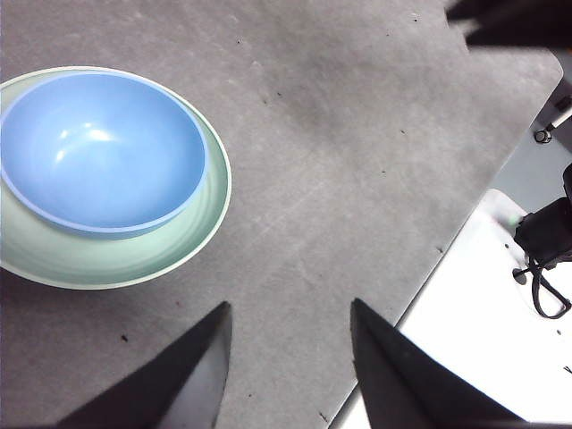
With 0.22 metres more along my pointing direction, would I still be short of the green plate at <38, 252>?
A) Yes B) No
B) No
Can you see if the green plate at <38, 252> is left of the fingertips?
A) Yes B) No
A) Yes
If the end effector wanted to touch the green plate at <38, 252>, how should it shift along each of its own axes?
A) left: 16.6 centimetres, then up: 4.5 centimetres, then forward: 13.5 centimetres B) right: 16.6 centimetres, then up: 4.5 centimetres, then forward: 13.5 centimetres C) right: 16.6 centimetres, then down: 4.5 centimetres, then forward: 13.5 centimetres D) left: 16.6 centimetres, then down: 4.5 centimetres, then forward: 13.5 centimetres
D) left: 16.6 centimetres, then down: 4.5 centimetres, then forward: 13.5 centimetres
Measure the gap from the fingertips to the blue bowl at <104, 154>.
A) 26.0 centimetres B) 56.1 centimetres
A) 26.0 centimetres
